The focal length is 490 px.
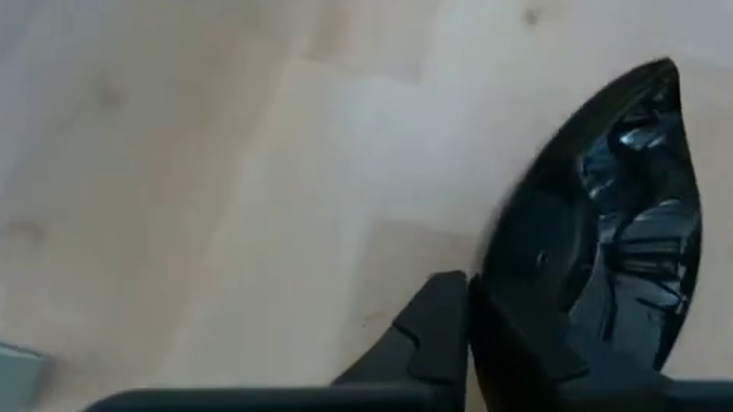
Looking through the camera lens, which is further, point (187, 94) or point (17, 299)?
point (187, 94)

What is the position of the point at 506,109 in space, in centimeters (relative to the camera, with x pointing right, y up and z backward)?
(4.7, 3.2, -15.9)

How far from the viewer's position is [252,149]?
0.158 m

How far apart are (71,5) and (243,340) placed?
0.441 ft

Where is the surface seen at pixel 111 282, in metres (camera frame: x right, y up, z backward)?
(-0.071, -0.021, -0.146)

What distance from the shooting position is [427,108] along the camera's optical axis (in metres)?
0.161

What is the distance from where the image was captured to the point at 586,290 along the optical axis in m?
0.116

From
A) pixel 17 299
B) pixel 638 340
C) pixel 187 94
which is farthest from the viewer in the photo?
pixel 187 94

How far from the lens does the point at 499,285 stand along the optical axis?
0.292 ft

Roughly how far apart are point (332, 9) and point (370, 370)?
146 mm

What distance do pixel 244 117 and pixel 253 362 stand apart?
0.249ft

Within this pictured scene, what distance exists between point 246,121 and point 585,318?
116mm

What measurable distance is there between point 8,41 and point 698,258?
0.751 feet

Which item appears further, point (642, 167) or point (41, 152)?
point (41, 152)

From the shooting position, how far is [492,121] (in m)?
0.158

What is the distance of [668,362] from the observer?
129 mm

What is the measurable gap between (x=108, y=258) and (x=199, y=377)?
0.044 meters

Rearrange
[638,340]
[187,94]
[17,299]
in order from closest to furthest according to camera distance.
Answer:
[638,340] < [17,299] < [187,94]

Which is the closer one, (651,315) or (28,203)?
(651,315)

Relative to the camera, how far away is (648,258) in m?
0.121

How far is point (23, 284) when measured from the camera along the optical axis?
5.78 inches

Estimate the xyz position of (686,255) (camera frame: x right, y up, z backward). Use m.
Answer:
(0.086, -0.013, -0.123)

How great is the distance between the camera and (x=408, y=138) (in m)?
0.157
